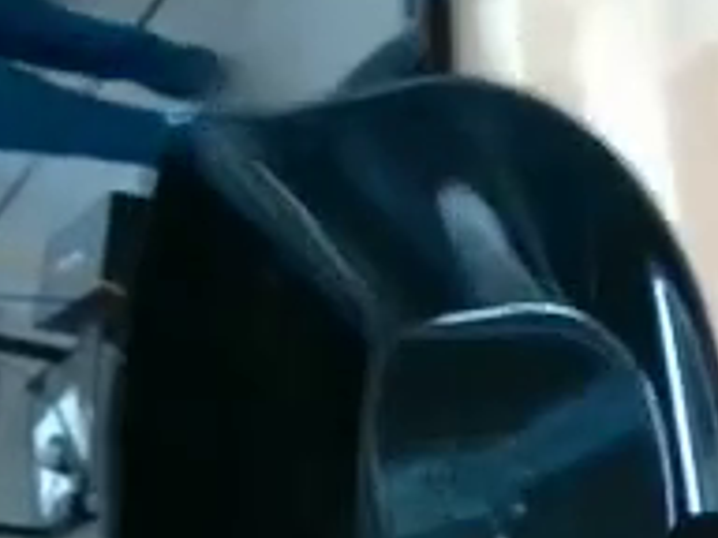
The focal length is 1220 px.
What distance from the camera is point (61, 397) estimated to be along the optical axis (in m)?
3.602

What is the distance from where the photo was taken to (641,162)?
475 millimetres

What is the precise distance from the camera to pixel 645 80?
1.590ft

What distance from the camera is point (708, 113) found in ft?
1.456

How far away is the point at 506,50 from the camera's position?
1.925ft

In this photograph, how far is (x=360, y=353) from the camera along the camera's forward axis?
0.167m

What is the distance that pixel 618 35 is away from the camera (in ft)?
1.669

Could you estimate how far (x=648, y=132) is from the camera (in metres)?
0.474

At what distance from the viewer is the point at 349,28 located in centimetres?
294.7
